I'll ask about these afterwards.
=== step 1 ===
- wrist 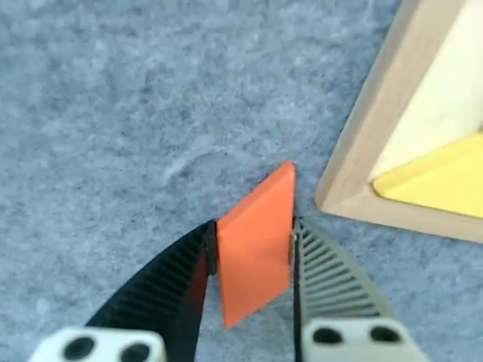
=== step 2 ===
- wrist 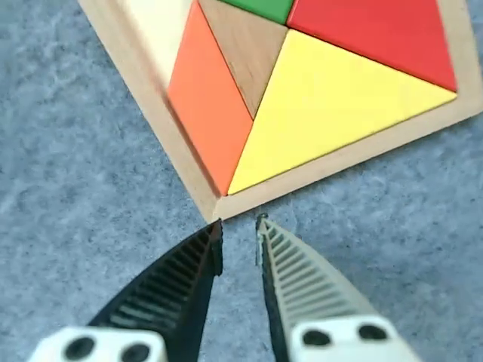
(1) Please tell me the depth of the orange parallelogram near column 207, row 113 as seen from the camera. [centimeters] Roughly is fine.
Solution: about 13cm
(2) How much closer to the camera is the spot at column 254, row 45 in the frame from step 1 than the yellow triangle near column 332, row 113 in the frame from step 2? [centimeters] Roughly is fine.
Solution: 4cm
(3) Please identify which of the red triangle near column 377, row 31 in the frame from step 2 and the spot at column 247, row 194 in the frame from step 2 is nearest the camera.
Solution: the red triangle near column 377, row 31 in the frame from step 2
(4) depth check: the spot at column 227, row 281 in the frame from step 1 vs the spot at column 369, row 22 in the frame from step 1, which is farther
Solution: the spot at column 227, row 281 in the frame from step 1
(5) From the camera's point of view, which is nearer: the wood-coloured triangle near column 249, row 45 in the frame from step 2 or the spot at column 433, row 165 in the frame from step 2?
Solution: the wood-coloured triangle near column 249, row 45 in the frame from step 2
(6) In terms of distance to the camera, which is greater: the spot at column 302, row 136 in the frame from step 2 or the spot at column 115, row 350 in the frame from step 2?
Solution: the spot at column 302, row 136 in the frame from step 2
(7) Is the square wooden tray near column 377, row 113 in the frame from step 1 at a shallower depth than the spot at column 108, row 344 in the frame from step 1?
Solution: nope
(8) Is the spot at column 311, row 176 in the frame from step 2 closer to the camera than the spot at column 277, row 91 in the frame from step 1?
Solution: nope
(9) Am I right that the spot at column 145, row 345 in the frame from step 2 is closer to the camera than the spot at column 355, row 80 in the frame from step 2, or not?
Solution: yep
